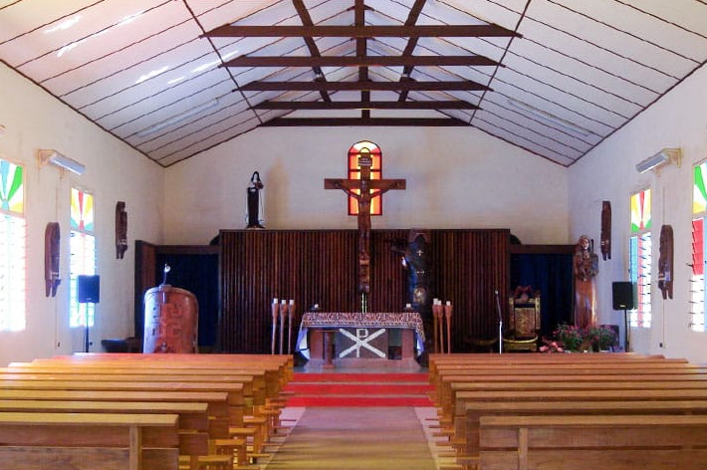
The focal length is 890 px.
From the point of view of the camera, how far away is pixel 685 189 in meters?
10.5

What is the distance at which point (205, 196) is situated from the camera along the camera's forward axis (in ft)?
58.7

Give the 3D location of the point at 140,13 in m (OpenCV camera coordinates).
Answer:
(-2.39, -2.49, 10.09)

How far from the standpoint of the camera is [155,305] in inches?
434

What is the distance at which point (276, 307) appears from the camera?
15610 mm

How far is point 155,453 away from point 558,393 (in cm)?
262

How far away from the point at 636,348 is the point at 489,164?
634 centimetres

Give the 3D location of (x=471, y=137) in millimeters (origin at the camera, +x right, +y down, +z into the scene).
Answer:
(2356, -1936, 17880)

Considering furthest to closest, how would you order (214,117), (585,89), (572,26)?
(214,117), (585,89), (572,26)

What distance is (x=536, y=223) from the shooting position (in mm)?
17833

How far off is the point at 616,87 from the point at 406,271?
618 centimetres

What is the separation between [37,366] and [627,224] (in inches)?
353

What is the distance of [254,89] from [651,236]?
21.7 feet

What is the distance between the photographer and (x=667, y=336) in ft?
35.7

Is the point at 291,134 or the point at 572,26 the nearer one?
the point at 572,26

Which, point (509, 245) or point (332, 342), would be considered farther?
point (509, 245)

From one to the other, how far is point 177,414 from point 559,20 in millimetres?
7674

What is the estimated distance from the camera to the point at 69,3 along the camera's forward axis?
8.97 meters

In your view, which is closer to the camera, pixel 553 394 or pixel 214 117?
pixel 553 394

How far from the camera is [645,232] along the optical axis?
12.3 m

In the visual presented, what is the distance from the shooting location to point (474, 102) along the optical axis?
1636 cm

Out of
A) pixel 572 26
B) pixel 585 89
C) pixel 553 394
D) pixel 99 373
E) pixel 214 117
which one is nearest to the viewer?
pixel 553 394

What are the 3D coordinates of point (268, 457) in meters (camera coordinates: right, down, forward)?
(-0.69, 1.81, 7.17)
